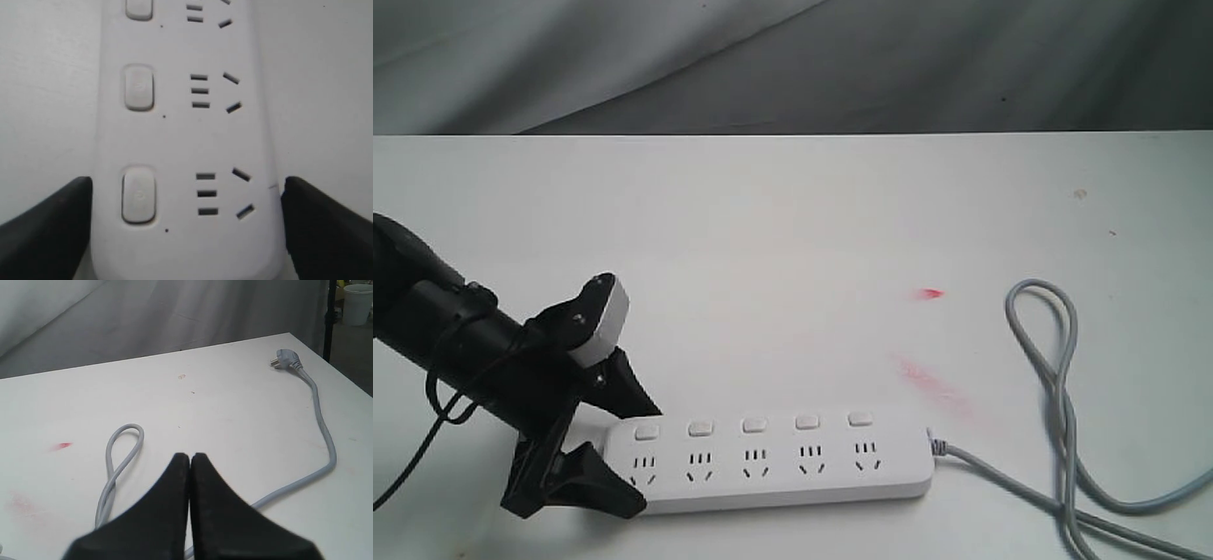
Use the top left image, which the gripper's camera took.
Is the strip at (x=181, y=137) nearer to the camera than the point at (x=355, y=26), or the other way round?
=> The strip at (x=181, y=137), I think.
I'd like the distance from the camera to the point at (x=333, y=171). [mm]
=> Its depth is about 156 mm.
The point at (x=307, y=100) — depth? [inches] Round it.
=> Approximately 7 in.
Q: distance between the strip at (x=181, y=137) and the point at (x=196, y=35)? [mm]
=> It comes to 48 mm.
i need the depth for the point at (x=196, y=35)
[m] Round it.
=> Maybe 0.13 m.
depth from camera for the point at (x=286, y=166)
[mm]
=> About 152 mm.
